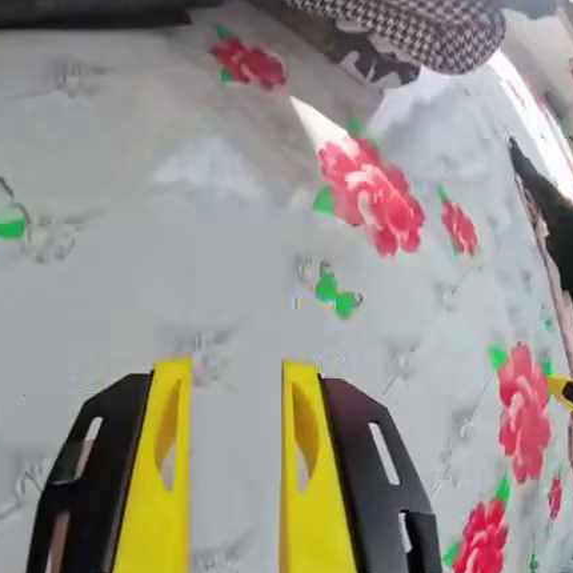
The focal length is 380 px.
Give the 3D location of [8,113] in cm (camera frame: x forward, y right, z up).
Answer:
(20.2, -18.2, 12.9)

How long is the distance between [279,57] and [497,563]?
653mm

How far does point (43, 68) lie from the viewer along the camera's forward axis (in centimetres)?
22.6

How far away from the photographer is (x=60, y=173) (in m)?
0.211

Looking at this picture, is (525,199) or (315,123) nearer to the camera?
(315,123)

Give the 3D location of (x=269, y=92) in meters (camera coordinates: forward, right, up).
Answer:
(0.352, -0.012, 0.193)

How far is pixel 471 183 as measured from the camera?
55.7cm

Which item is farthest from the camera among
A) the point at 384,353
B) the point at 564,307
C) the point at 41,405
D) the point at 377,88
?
the point at 564,307

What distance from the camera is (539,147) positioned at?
3.415 feet

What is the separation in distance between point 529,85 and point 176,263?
76.41 inches

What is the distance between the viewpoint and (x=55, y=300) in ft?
0.612

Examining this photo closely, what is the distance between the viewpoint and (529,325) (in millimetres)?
541

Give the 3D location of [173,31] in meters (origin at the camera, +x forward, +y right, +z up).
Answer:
(0.314, -0.098, 0.251)

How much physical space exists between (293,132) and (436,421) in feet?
1.009

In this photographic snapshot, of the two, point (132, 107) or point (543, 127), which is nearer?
point (132, 107)

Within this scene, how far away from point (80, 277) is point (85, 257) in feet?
0.044

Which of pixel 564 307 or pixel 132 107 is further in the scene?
pixel 564 307

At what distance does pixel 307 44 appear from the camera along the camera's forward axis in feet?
1.411

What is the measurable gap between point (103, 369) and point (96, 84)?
0.711ft

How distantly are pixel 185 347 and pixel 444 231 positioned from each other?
0.362 meters

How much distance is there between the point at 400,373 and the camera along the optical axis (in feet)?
1.070

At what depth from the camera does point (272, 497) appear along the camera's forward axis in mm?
221

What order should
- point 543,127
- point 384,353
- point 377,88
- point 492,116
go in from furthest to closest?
1. point 543,127
2. point 492,116
3. point 377,88
4. point 384,353
